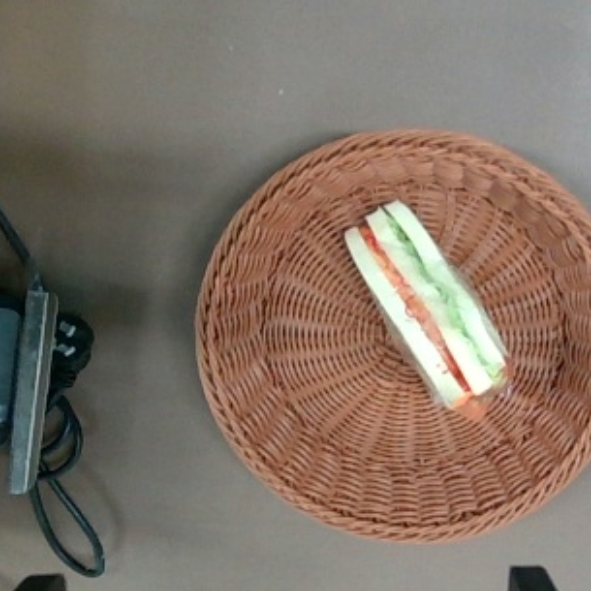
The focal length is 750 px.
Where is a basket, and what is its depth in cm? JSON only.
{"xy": [287, 433], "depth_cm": 56.2}
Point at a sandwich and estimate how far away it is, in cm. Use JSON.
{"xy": [427, 305], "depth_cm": 45.8}
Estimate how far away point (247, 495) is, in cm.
61.1
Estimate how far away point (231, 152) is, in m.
0.53
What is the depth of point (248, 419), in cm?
54.1
